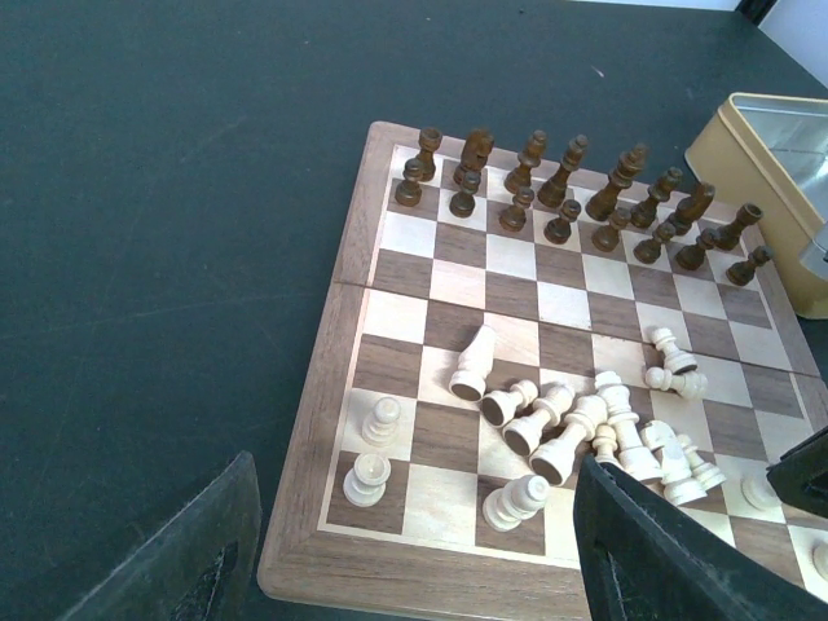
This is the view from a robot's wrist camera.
Looking at the fingertips, which is closer: the board located at (423, 274) or the pale cream turned chessman located at (522, 434)? Answer in a sentence. The pale cream turned chessman is the closer one.
